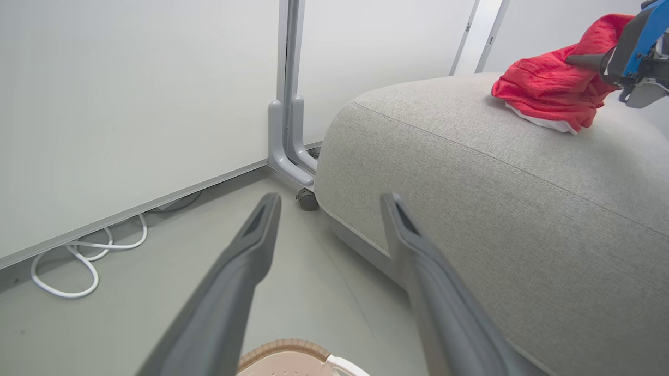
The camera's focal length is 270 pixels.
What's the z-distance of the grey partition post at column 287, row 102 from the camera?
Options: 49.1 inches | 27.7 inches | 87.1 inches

27.7 inches

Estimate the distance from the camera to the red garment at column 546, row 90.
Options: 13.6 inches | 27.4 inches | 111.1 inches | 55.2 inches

13.6 inches

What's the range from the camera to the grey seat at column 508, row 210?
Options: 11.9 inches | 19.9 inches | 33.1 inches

11.9 inches

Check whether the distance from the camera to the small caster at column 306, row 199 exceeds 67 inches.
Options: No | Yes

No

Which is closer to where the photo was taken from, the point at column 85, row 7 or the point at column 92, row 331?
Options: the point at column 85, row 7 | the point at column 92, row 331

the point at column 85, row 7

